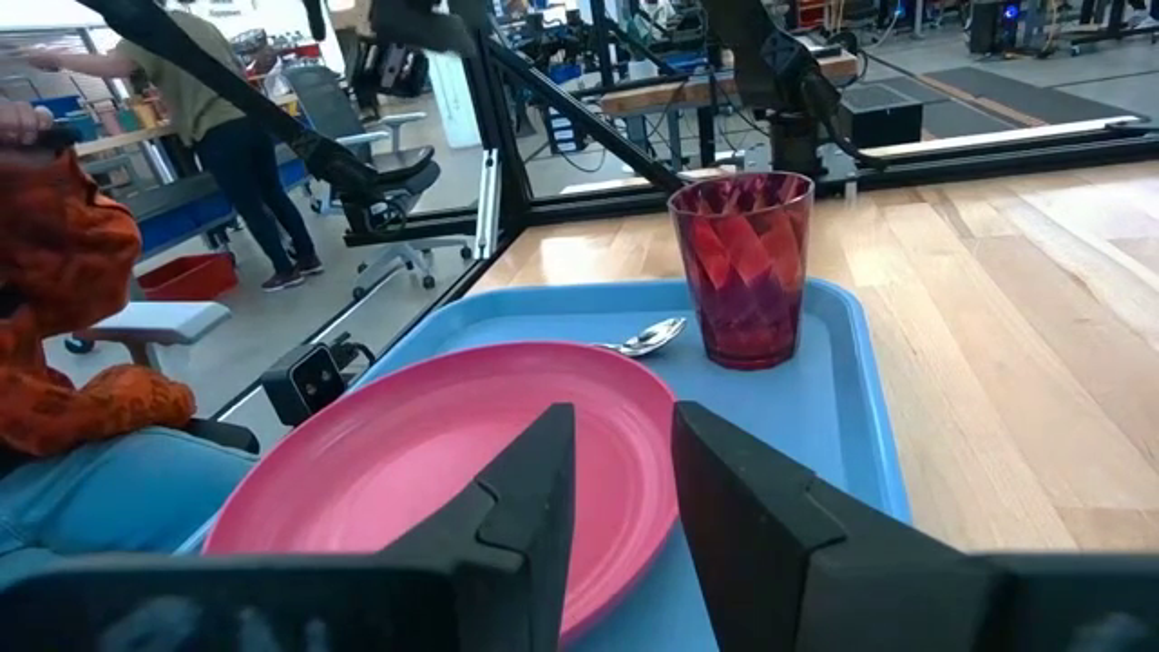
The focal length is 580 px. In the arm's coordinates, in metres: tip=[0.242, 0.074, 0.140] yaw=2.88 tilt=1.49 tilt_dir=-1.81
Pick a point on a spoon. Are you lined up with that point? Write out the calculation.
Spoon: pixel (665, 328)
Where the gripper would land if lowered vertically: below the picture
Gap right in the picture ≈ 0.027 m
Gap up in the picture ≈ 0.305 m
Picture right, in the arm's axes = (cos(yaw), sin(yaw)) = (cos(2.88), sin(2.88)) = (-0.966, 0.259)
Picture up, in the arm's axes = (-sin(yaw), cos(yaw)) = (-0.259, -0.966)
Move = gap right * picture right + gap up * picture up = 0.027 * (-0.966, 0.259) + 0.305 * (-0.259, -0.966) = (-0.105, -0.288) m
Goal = tip + move = (0.242, 0.074) + (-0.105, -0.288) = (0.137, -0.214) m
Length of the move = sqrt((-0.105)^2 + (-0.288)^2) = 0.307 m
Lined up (within 0.02 m)? 0.307 >= 0.02, so no
